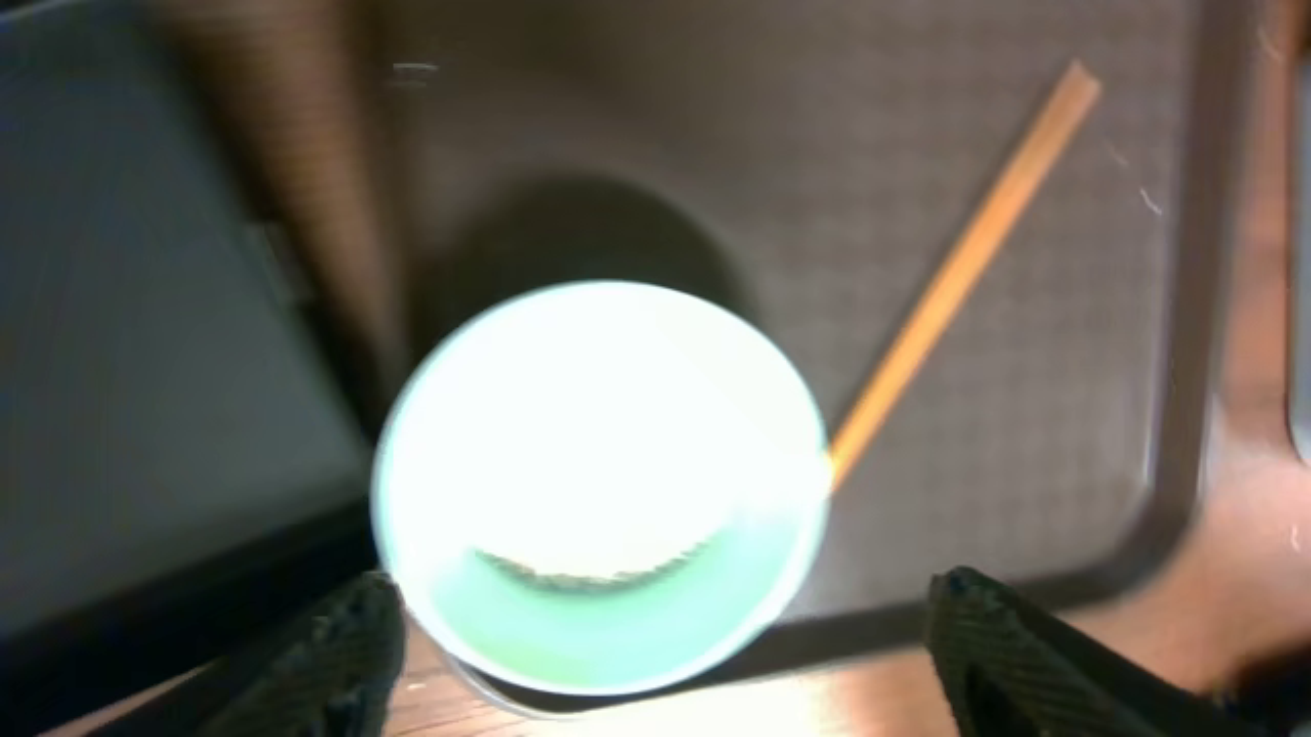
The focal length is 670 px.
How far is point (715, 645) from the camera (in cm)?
19.8
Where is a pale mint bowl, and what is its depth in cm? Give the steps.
Pixel: (611, 641)
Endpoints: (602, 283), (602, 695)
Apparent span = 695 − 283 = 412 px
Real span ≈ 12.0 cm
Distance = focal length × real span ÷ apparent span = 670 × 12.0 ÷ 412 = 19.5 cm
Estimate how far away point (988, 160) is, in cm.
23.3
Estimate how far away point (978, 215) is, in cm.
23.6
